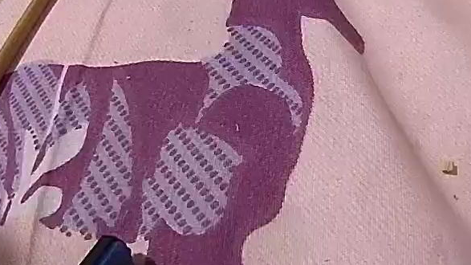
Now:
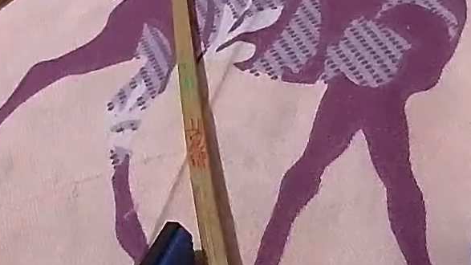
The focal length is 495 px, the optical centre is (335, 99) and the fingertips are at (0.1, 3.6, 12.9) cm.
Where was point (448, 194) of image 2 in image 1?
out of view
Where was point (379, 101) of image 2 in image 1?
[209, 255]
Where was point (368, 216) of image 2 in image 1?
out of view
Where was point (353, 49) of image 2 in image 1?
[171, 178]
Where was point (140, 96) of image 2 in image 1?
out of view
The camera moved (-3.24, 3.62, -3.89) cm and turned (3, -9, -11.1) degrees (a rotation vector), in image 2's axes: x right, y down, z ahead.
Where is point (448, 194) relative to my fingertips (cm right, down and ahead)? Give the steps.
Same point in image 1: out of view, so can't triangulate
Estimated depth ≈ 12.9 cm
Right of the camera ≈ 3.1 cm
Down from the camera ≈ 2.6 cm
Offset = (right, down, depth) − fingertips = (3.1, 2.6, 12.9) − (0.1, 3.6, 12.9) = (3.0, -1.0, 0.0) cm
Between the fingers? maybe
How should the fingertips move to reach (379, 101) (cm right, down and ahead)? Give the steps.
Same point in image 1: (209, 255)
Lens distortion: large, but it mostly cancels out here
With the camera's turn undone = (209, 255) rotated by (-3, 9, 11.1) degrees = (258, 259)
Shift in y = 259 − 101 = 158 px
Pixels from centre = 259 − 99 = 160 px
Depth = (focal length × move down − pixels from centre × move ahead) / shift = (495 × 3.62 − 160 × (-3.89)) / 158 = (1791.9 − (-622.4)) / 158 = 2414.3 / 158 = 15.3 cm
Right of the camera = (x − centre x) × depth / focal length = (379 − 335) × 15.3 / 495 = 1.4 cm
Down from the camera = (y − centre y) × depth / focal length = (101 − 99) × 15.3 / 495 = 0.1 cm
Offset = (right, down, depth) − fingertips = (1.4, 0.1, 15.3) − (0.1, 3.6, 12.9) = (1.3, -3.5, 2.4) cm
Between the fingers? no
